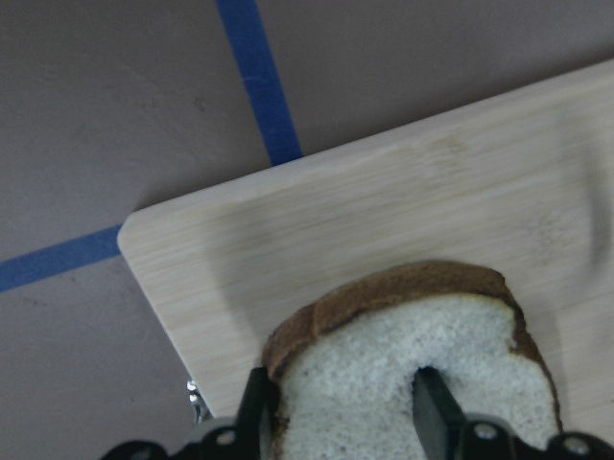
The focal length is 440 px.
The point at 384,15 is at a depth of 12.1 centimetres.
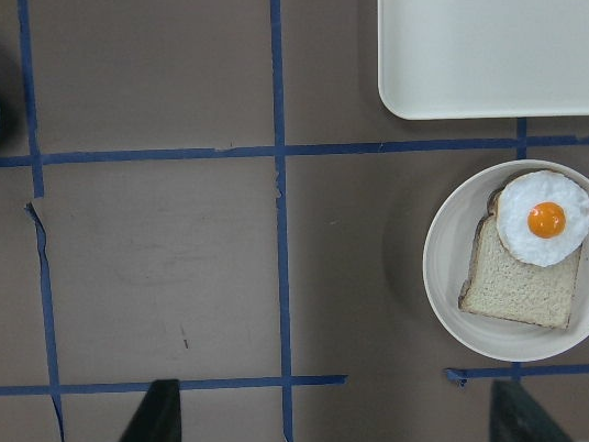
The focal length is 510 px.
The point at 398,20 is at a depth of 48.9 centimetres.
